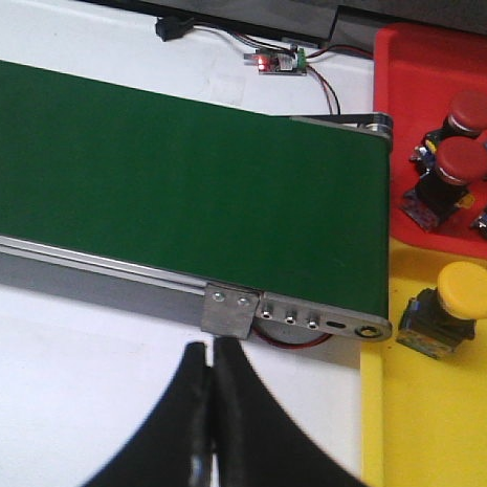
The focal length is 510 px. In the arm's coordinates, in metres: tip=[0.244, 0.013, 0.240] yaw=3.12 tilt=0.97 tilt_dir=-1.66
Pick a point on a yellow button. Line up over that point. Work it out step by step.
Yellow button: pixel (469, 292)
Spot straight below the gripper: below the image
Gap right in the image ≈ 0.164 m
Gap up in the image ≈ 0.109 m
Image right, in the arm's axes = (cos(yaw), sin(yaw)) = (cos(3.12), sin(3.12)) = (-1.000, 0.022)
Image up, in the arm's axes = (-sin(yaw), cos(yaw)) = (-0.022, -1.000)
Move = gap right × image right + gap up × image up = 0.164 × (-1.000, 0.022) + 0.109 × (-0.022, -1.000) = (-0.166, -0.105) m
New position = tip + move = (0.244, 0.013) + (-0.166, -0.105) = (0.078, -0.092) m
Length of the move = √((-0.166)² + (-0.105)²) = 0.196 m
Lined up already (within 0.02 m)? 0.196 ≥ 0.02, so no
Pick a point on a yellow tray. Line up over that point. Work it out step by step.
Yellow tray: pixel (454, 426)
Spot straight below the gripper: below the image
Gap right in the image ≈ 0.174 m
Gap up in the image ≈ 0.052 m
Image right, in the arm's axes = (cos(yaw), sin(yaw)) = (cos(3.12), sin(3.12)) = (-1.000, 0.022)
Image up, in the arm's axes = (-sin(yaw), cos(yaw)) = (-0.022, -1.000)
Move = gap right × image right + gap up × image up = 0.174 × (-1.000, 0.022) + 0.052 × (-0.022, -1.000) = (-0.175, -0.048) m
New position = tip + move = (0.244, 0.013) + (-0.175, -0.048) = (0.069, -0.035) m
Length of the move = √((-0.175)² + (-0.048)²) = 0.181 m
Lined up already (within 0.02 m)? 0.181 ≥ 0.02, so no
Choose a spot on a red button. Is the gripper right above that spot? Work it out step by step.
Red button: pixel (474, 110)
Spot straight below the gripper: below the image
Gap right in the image ≈ 0.211 m
Gap up in the image ≈ 0.261 m
Image right, in the arm's axes = (cos(yaw), sin(yaw)) = (cos(3.12), sin(3.12)) = (-1.000, 0.022)
Image up, in the arm's axes = (-sin(yaw), cos(yaw)) = (-0.022, -1.000)
Move = gap right × image right + gap up × image up = 0.211 × (-1.000, 0.022) + 0.261 × (-0.022, -1.000) = (-0.217, -0.256) m
New position = tip + move = (0.244, 0.013) + (-0.217, -0.256) = (0.027, -0.243) m
Length of the move = √((-0.217)² + (-0.256)²) = 0.336 m
Lined up (within 0.02 m)? 0.336 ≥ 0.02, so no
